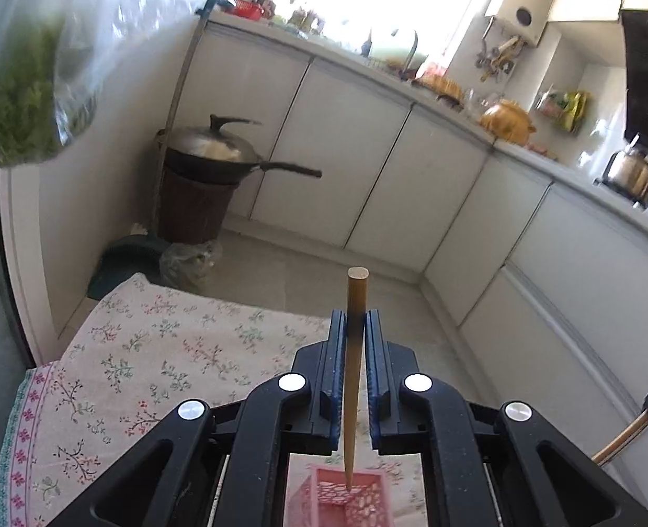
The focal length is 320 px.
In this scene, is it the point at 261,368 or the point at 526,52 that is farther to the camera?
the point at 526,52

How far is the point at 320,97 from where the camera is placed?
99.3 centimetres

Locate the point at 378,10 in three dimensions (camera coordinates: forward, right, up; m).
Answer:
(1.274, 0.248, 1.301)

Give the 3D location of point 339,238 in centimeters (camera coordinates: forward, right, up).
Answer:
(131.0, 6.4, 10.0)

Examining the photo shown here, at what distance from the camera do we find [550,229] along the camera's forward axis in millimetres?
803

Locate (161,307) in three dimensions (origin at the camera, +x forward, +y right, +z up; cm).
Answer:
(46.3, -25.9, -7.3)

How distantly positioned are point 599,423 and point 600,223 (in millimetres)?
530

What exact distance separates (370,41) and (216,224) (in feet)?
3.74

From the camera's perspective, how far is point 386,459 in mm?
385

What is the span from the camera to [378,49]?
4.049 feet

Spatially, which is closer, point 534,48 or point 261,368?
point 261,368

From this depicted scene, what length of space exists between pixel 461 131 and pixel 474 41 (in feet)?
2.56

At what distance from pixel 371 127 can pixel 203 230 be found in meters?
0.67

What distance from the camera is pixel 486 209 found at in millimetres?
1113

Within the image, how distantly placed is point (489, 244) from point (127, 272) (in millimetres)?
1181

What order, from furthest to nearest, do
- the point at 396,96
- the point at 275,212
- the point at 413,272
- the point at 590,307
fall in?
the point at 413,272 > the point at 275,212 > the point at 396,96 > the point at 590,307

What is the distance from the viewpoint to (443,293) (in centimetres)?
126.1

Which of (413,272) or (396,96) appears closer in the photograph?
(396,96)

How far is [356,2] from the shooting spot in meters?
1.25

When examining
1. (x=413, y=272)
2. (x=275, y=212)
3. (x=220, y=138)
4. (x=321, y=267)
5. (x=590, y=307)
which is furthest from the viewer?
(x=413, y=272)

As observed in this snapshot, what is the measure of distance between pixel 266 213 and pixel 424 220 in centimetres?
64.5

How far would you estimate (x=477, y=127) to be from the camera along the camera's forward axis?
3.538 feet

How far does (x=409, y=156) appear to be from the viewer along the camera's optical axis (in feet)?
3.73
